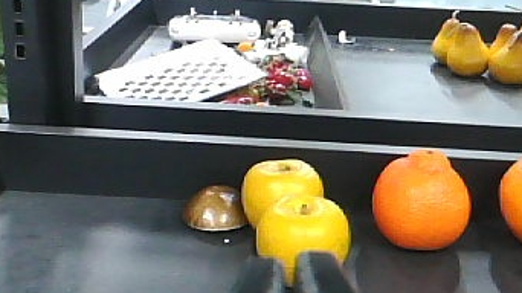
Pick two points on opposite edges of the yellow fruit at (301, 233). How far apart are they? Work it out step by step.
True size ≈ 8.4 cm
Opposite edges: (258, 252), (346, 215)
Apparent size = √((346 − 258)² + (252 − 215)²) = 95 px
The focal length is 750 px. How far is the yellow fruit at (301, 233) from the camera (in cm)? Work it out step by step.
Distance from the camera = focal length × true size ÷ apparent size = 750 × 8.4 ÷ 95 = 66.3 cm
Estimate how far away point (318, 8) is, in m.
1.548
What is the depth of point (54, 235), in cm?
73.9
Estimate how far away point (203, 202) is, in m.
0.769
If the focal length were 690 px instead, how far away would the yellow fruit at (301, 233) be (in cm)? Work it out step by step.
Distance from the camera = focal length × true size ÷ apparent size = 690 × 8.4 ÷ 95 = 61.0 cm
